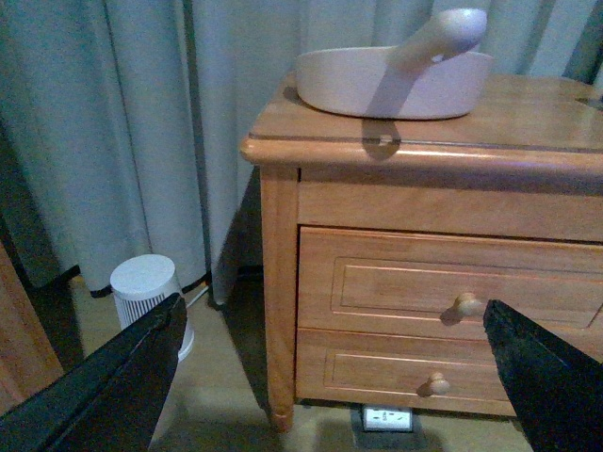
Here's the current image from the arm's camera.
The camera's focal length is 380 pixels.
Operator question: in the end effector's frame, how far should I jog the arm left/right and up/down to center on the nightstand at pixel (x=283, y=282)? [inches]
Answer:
1.1 inches to the left; 7.0 inches down
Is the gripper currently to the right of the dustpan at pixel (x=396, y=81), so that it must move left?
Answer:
nope
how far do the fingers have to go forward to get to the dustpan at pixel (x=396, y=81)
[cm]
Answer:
about 28.7 centimeters
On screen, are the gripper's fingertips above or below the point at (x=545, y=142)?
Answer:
below
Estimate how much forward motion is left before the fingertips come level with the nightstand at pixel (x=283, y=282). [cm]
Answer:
about 24.4 centimeters
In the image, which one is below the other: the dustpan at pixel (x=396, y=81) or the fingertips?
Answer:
the fingertips
